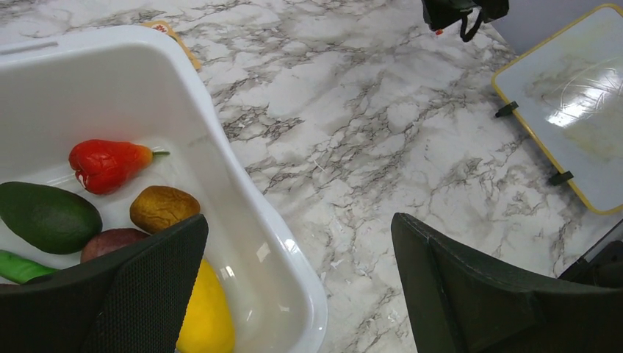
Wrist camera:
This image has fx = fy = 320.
how about the spot at 268,299, is it farther than 0.1 m from the camera
a: Yes
b: No

a

How far away from the viewer does the spot at 236,282 sit?
a: 0.35 m
b: 0.24 m

a

Work out how far the spot at 220,200 is from the camera's viewpoint.
a: 0.33 m
b: 0.14 m
c: 0.52 m
d: 0.22 m

a

Say the depth of the spot at 110,256.
a: 0.09 m
b: 0.06 m
c: 0.02 m
d: 0.04 m

a

Distance between the spot at 192,138 and the spot at 236,282 please
a: 0.24 m
b: 0.16 m

b

Which is further off, the spot at 192,138 or the spot at 261,178?
a: the spot at 192,138
b: the spot at 261,178

b

Work out how far the spot at 261,178 is from the spot at 220,200.
a: 0.05 m
b: 0.09 m

b

Taking 0.38 m as the threshold, is the spot at 562,180 beyond it from the camera?
a: No
b: Yes

b

